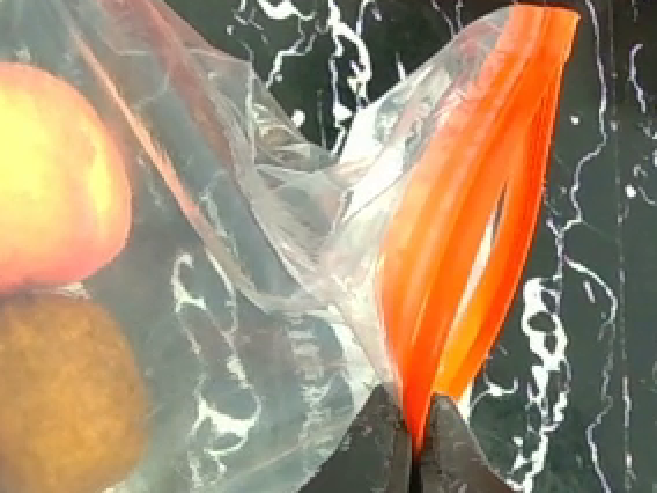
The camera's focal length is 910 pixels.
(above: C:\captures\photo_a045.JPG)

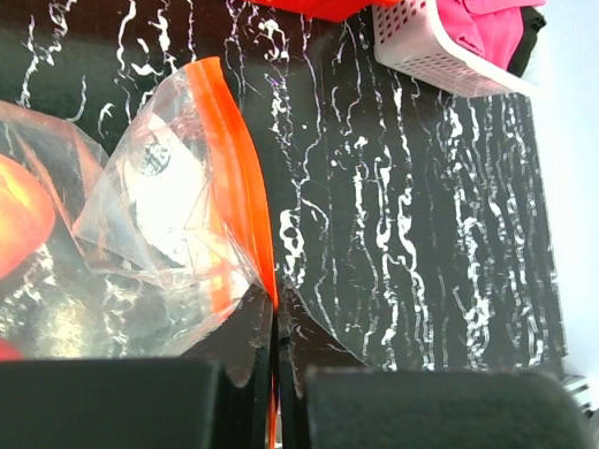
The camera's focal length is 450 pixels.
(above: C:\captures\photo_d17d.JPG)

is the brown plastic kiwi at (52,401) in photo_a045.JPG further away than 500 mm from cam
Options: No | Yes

No

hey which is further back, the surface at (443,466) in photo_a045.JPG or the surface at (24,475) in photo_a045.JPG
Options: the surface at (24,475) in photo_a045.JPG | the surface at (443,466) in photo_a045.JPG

the surface at (24,475) in photo_a045.JPG

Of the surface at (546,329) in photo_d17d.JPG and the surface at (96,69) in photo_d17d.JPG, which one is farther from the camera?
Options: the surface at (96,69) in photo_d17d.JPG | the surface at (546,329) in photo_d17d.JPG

the surface at (546,329) in photo_d17d.JPG

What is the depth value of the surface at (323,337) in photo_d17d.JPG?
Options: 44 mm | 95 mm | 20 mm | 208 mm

95 mm

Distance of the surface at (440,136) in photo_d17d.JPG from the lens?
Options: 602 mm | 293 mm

602 mm

